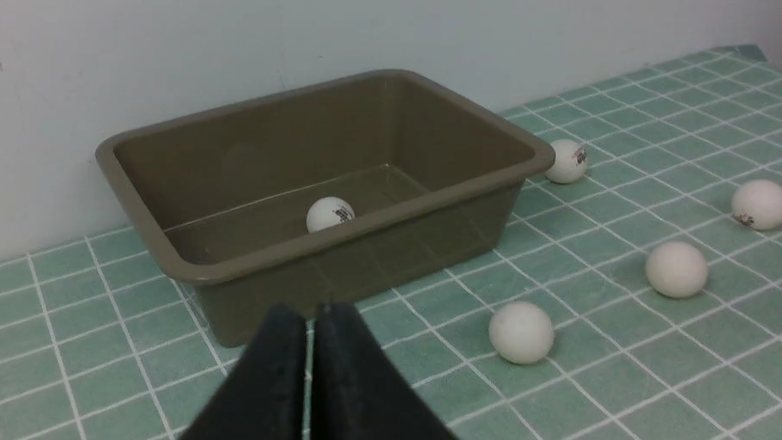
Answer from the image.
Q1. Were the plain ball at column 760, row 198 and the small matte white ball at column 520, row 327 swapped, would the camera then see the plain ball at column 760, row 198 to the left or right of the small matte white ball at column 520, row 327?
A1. Left

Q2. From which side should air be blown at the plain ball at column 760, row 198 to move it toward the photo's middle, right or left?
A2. Right

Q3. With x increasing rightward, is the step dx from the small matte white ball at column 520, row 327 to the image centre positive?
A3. No

